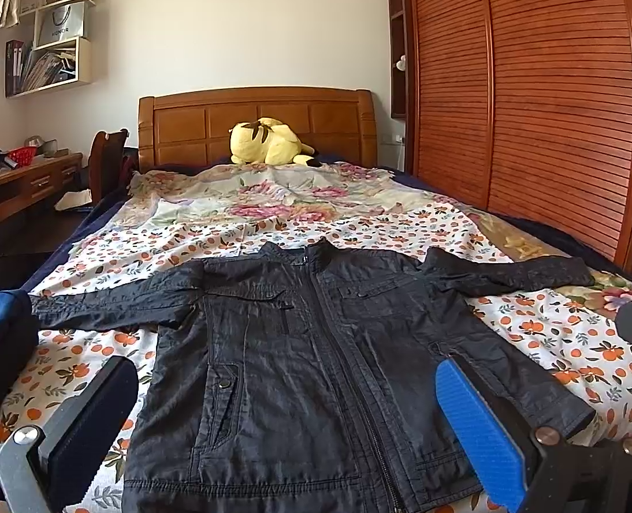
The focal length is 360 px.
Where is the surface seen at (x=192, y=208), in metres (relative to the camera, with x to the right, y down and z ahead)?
(-0.449, -0.177, 1.242)

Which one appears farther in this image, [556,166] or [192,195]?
[192,195]

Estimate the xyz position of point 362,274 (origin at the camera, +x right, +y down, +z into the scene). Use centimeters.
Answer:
(9.4, 3.7, 71.8)

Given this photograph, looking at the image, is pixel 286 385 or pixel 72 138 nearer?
pixel 286 385

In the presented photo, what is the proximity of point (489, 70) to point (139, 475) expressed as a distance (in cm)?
149.9

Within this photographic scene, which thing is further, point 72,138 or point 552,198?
point 72,138

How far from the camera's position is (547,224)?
967 mm

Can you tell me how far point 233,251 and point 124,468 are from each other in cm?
62.2

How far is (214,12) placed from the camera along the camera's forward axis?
168.6 centimetres

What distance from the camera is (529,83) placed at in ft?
3.064

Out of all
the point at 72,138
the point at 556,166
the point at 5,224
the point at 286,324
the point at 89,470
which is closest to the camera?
the point at 89,470

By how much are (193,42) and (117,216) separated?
125.8 cm

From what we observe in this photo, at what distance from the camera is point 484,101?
1195 mm

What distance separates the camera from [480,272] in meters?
0.709

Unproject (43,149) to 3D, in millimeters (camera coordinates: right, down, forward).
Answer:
(-1635, -673, 1640)

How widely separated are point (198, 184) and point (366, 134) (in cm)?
106.2

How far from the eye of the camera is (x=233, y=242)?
2.933 feet

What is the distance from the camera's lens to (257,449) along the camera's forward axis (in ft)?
0.951

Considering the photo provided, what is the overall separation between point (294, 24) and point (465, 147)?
1270 millimetres

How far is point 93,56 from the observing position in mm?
1587

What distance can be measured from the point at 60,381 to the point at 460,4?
1784mm

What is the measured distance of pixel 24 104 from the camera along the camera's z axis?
1505 mm

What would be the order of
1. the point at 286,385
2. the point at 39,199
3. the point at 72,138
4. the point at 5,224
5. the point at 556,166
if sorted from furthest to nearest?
the point at 72,138 → the point at 39,199 → the point at 5,224 → the point at 556,166 → the point at 286,385
